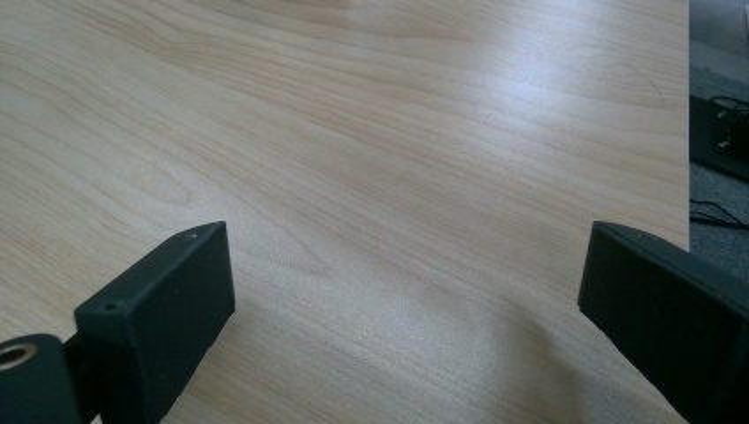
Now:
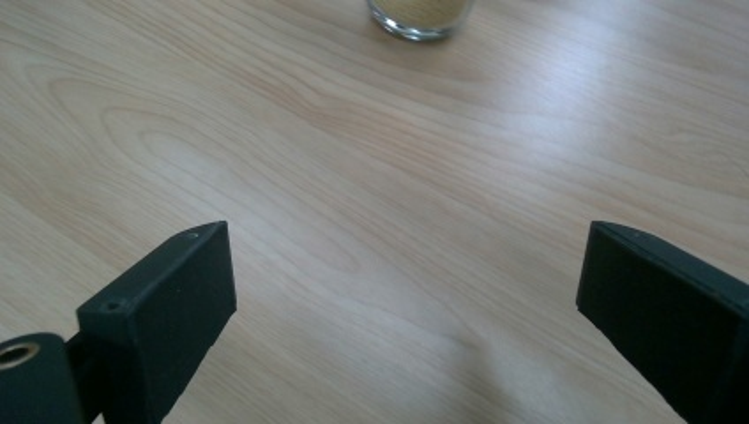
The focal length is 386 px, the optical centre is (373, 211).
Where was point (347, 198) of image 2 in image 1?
[190, 130]
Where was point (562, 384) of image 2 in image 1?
[417, 305]
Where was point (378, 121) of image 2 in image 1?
[241, 52]
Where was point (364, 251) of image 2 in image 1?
[201, 182]
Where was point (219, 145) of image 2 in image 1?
[47, 85]
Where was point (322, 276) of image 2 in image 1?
[146, 210]
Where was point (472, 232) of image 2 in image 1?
[332, 155]
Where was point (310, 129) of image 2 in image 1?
[158, 64]
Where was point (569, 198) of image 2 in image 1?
[451, 116]
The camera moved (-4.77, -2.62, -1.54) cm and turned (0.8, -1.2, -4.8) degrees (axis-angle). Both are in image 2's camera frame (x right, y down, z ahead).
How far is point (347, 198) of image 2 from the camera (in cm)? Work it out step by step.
In image 1: (190, 130)
Lens distortion: small
With the camera's turn undone = (190, 130) rotated by (-0.8, 1.2, 4.8) degrees = (207, 122)
Shift in x = 207 - 347 = -140 px
Pixels from centre = 207 - 373 = -166 px
Depth = (focal length * move right - pixels from centre * move ahead) / shift = (386 * (-4.77) - (-166) * (-1.54)) / (-140) = (-1841.22 - 255.64) / (-140) = -2096.86 / (-140) = 15.0 cm
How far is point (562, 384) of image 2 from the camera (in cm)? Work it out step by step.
In image 1: (417, 305)
Lens distortion: small
With the camera's turn undone = (417, 305) rotated by (-0.8, 1.2, 4.8) degrees = (417, 315)
Shift in x = 417 - 562 = -145 px
Pixels from centre = 417 - 373 = 44 px
Depth = (focal length * move right - pixels from centre * move ahead) / shift = (386 * (-4.77) - 44 * (-1.54)) / (-145) = (-1841.22 - (-67.76)) / (-145) = -1773.46 / (-145) = 12.2 cm
